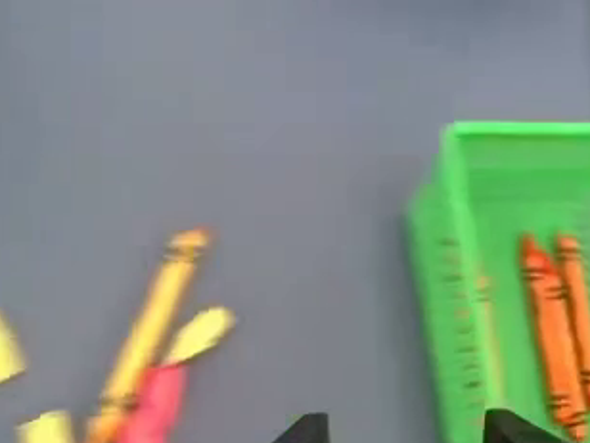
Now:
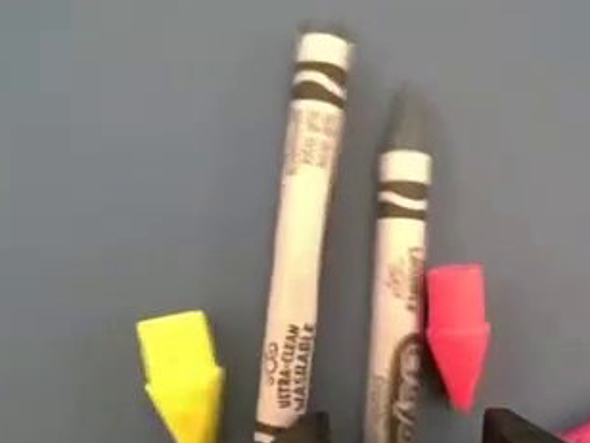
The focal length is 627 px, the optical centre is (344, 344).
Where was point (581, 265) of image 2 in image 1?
out of view
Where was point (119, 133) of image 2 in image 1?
out of view
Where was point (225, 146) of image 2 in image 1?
out of view
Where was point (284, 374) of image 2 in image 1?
out of view
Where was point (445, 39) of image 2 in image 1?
out of view
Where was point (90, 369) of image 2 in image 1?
out of view
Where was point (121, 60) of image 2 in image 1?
out of view
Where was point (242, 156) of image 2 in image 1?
out of view
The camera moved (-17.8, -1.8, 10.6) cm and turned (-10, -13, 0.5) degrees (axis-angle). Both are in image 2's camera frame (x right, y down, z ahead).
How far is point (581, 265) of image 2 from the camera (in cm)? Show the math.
Match in image 1: out of view, so can't triangulate
Estimated depth ≈ 11.9 cm
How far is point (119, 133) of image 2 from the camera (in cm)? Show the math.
Match in image 1: out of view, so can't triangulate
Estimated depth ≈ 10.5 cm
